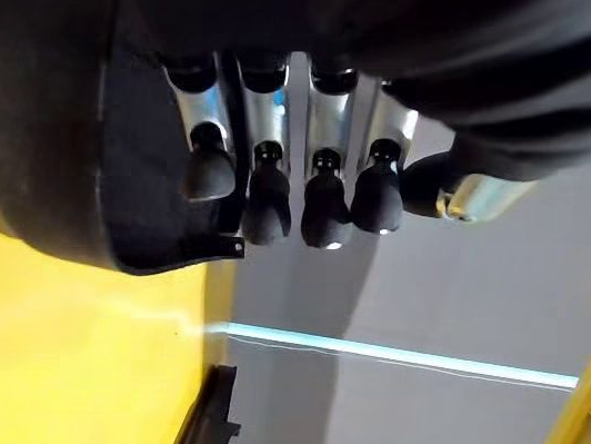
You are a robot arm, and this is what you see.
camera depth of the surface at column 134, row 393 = 27.0 centimeters.
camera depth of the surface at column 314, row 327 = 88.1 centimeters.
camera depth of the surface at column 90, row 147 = 10.0 centimeters.
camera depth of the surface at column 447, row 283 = 83.1 centimeters.
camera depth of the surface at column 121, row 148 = 18.9 centimeters.
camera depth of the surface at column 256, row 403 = 94.7 centimeters.
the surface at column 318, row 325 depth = 87.9 centimeters.
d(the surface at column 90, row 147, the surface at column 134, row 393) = 24.5 centimeters.
